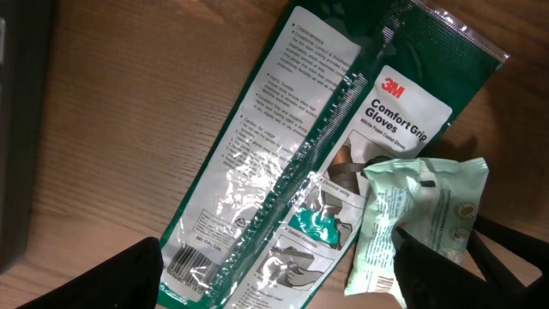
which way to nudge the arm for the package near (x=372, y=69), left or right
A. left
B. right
B
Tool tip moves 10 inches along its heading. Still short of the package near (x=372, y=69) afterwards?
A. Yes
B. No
B
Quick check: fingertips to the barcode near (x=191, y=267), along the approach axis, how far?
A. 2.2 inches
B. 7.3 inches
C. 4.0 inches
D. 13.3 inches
C
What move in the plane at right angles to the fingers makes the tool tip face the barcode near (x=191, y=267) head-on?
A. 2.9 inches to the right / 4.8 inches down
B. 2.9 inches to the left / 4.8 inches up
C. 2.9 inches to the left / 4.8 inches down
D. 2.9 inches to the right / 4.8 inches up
C
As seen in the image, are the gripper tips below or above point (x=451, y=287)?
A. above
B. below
A
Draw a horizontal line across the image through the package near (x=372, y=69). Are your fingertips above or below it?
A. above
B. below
B
